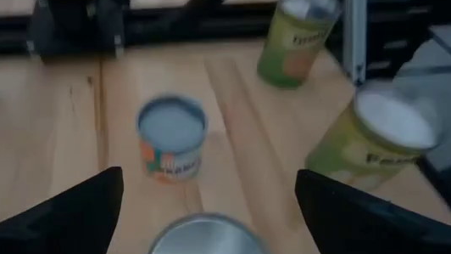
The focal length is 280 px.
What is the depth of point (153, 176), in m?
0.268
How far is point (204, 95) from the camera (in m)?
0.342
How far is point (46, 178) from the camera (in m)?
0.264
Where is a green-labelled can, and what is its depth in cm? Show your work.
Pixel: (384, 132)
Opposite edges: (341, 114), (406, 165)
Size in the image = √((406 − 341)² + (165 − 114)²) = 83 px
True size ≈ 5.9 cm
Distance = focal length × true size / size in the image = 280 × 5.9 / 83 = 19.9 cm
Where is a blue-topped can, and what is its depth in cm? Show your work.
Pixel: (173, 120)
Opposite edges: (172, 95), (172, 182)
Size in the image = 182 − 95 = 87 px
True size ≈ 8.3 cm
Distance = focal length × true size / size in the image = 280 × 8.3 / 87 = 26.7 cm
